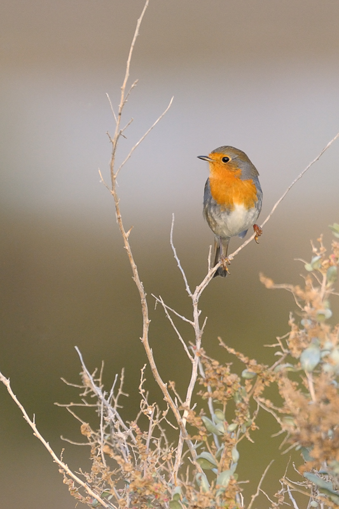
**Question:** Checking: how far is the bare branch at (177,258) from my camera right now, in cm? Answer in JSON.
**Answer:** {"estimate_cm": 67.3}

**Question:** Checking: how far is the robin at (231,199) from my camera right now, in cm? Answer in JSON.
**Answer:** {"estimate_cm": 86.8}

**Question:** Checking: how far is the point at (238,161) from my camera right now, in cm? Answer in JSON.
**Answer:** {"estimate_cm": 87.5}

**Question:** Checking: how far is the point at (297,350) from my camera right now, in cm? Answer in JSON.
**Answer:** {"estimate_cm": 51.5}

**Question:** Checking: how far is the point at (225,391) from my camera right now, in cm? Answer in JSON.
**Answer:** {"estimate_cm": 55.0}

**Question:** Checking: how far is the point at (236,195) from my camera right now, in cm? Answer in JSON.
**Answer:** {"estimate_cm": 86.6}

